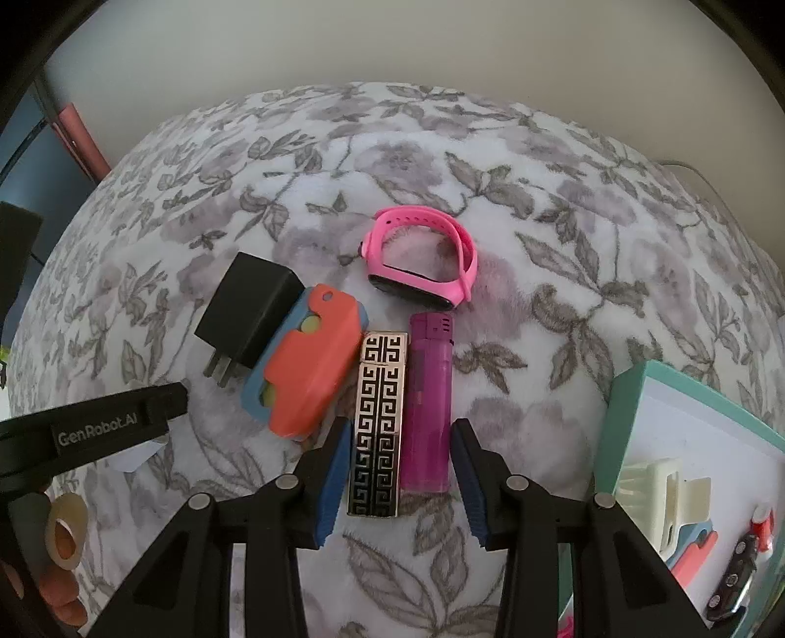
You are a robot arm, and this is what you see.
Estimate the translucent purple lighter near column 429, row 380's real width, not how big it looks in the image. Roughly is fine. Use a full sentence.
A gripper closing on the translucent purple lighter near column 429, row 380 needs an opening of about 19 millimeters.
the depth at the translucent purple lighter near column 429, row 380? Roughly is fine. Use a full sentence.
Relative to the camera, the translucent purple lighter near column 429, row 380 sits at a depth of 129 millimeters.
Along whichever side is longest, how long is the translucent purple lighter near column 429, row 380? Roughly is fine. Use a full sentence.
Taking its longest dimension, the translucent purple lighter near column 429, row 380 measures about 80 millimeters.
